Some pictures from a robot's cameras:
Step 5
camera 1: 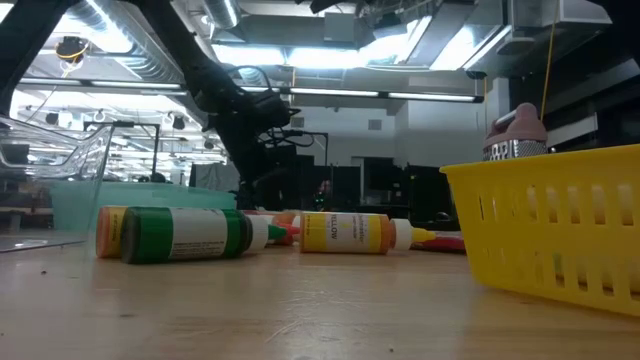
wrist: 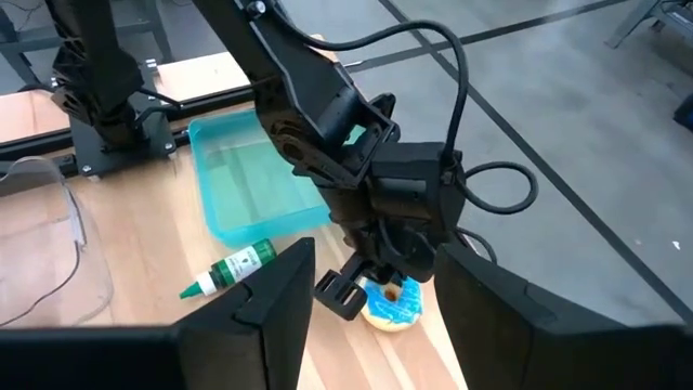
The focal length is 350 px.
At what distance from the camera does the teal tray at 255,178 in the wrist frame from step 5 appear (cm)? 53.1 cm
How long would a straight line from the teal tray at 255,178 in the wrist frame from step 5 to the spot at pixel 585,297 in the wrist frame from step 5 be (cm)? 154.9 cm
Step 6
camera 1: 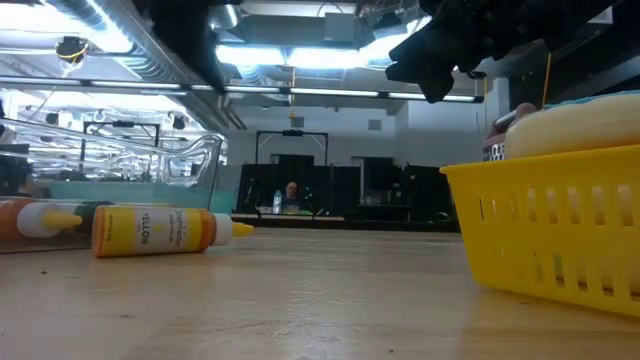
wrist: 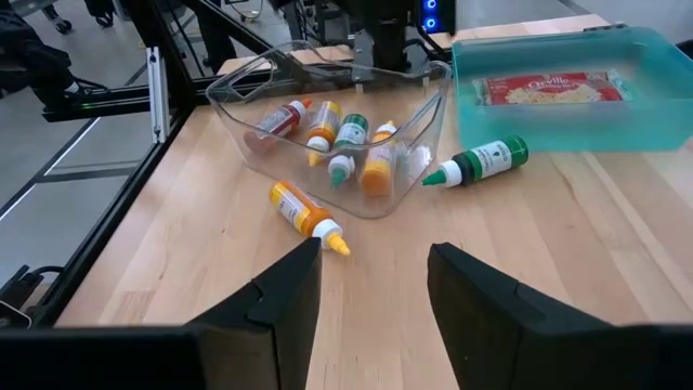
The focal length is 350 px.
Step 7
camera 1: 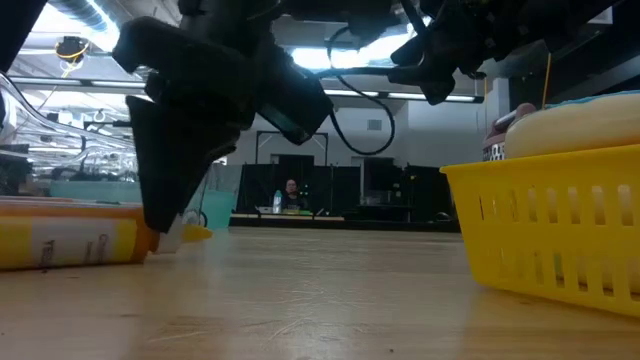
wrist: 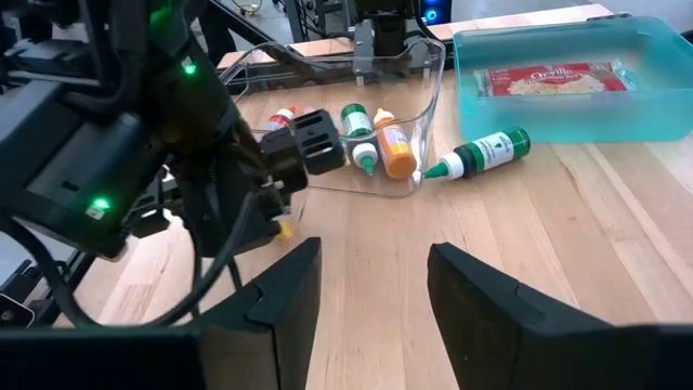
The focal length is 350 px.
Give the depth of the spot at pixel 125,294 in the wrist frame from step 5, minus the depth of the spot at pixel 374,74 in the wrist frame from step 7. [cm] -14.4 cm
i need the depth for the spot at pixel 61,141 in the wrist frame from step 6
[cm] 233.4 cm
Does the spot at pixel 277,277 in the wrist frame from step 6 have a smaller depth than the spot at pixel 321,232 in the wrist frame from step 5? yes
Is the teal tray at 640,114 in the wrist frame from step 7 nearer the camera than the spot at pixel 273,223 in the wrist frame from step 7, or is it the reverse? the spot at pixel 273,223 in the wrist frame from step 7
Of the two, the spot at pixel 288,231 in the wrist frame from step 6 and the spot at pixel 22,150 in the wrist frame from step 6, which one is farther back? the spot at pixel 22,150 in the wrist frame from step 6
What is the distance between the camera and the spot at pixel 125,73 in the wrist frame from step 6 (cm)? 291.3 cm
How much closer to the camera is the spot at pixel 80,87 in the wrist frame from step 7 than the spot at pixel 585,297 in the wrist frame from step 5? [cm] 131.3 cm
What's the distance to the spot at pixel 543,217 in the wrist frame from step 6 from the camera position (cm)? 34.7 cm
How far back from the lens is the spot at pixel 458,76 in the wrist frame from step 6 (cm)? 54.4 cm
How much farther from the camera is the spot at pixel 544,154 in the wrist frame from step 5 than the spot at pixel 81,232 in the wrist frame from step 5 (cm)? 143.7 cm
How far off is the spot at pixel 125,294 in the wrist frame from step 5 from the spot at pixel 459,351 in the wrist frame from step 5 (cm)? 45.1 cm
